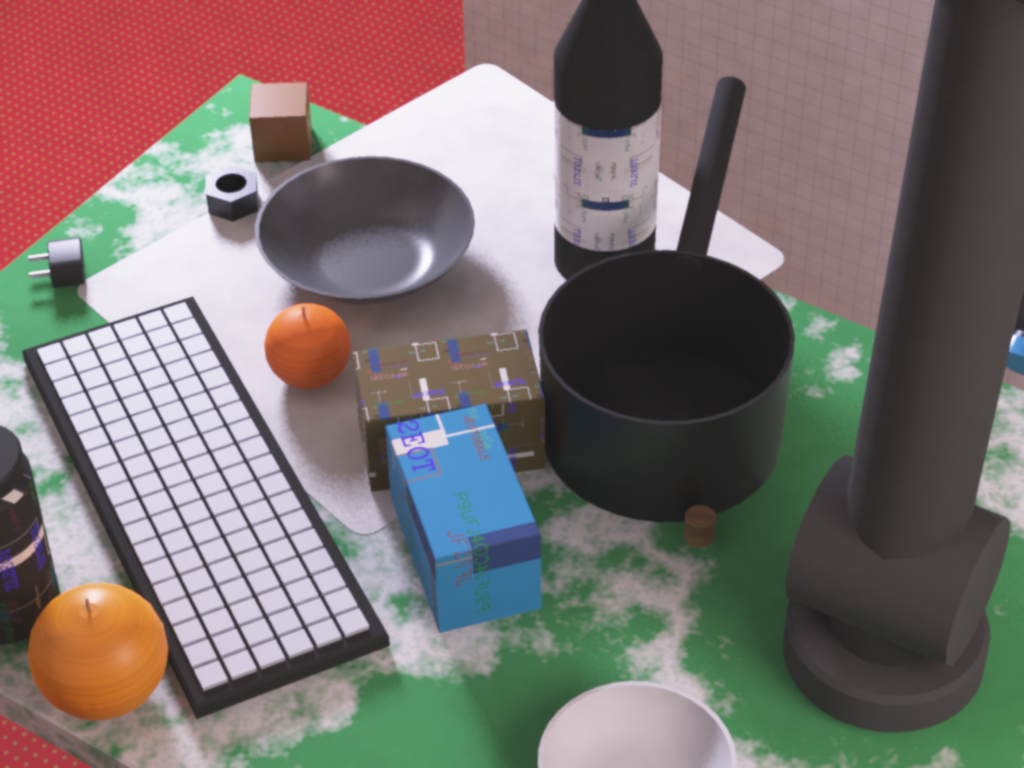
Which is at a greater distance from the camera, the cylinder at (699, 526) or the block at (280, 122)?
block

Which is at a greater distance from the camera, the surface at (823, 113) or the surface at (377, 288)?
surface at (823, 113)

Which is at a greater distance from the camera, the surface at (995, 59) or the plug at (63, 263)?
plug at (63, 263)

